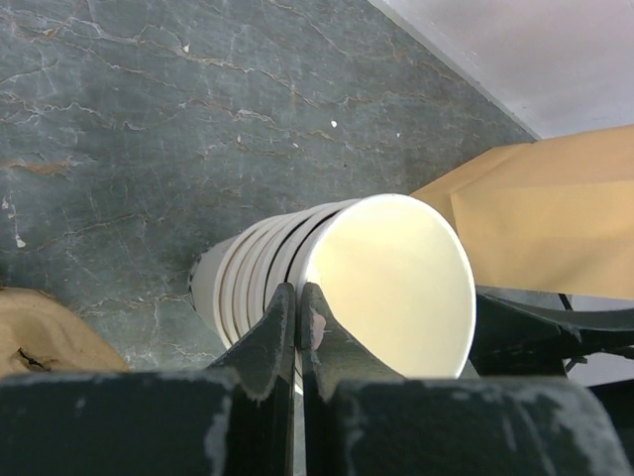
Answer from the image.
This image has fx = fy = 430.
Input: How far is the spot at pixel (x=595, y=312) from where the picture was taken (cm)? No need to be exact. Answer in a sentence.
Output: Judging by eye, the spot at pixel (x=595, y=312) is 25cm from the camera.
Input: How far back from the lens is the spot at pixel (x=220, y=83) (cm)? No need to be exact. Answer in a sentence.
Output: The spot at pixel (x=220, y=83) appears at a camera distance of 35cm.
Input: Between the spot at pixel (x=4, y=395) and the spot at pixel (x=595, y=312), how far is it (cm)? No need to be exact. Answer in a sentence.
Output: distance from the spot at pixel (x=595, y=312) to the spot at pixel (x=4, y=395) is roughly 29cm
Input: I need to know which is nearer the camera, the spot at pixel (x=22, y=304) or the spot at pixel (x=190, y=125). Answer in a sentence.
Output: Comparing the spot at pixel (x=22, y=304) with the spot at pixel (x=190, y=125), the nearer to the camera is the spot at pixel (x=22, y=304).
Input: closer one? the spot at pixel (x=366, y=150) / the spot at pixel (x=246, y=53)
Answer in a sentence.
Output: Looking at the spot at pixel (x=366, y=150) and the spot at pixel (x=246, y=53), the camera sits closer to the spot at pixel (x=246, y=53).
